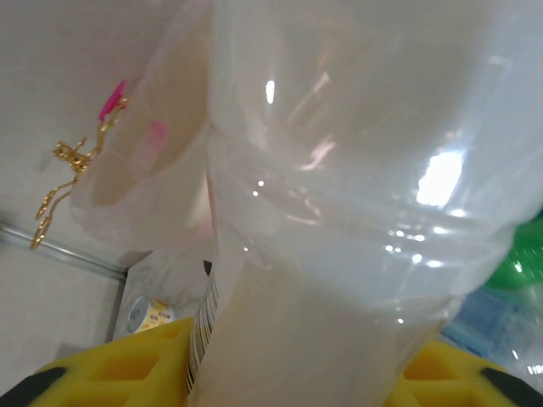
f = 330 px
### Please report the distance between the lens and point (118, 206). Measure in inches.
8.8 inches.

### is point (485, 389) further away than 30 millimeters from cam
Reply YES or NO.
YES.

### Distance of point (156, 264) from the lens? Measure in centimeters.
83.7 centimeters.

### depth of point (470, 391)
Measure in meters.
0.057 meters.

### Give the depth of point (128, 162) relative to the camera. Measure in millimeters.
385 millimeters.

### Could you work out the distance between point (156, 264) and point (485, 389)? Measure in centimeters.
85.3 centimeters.

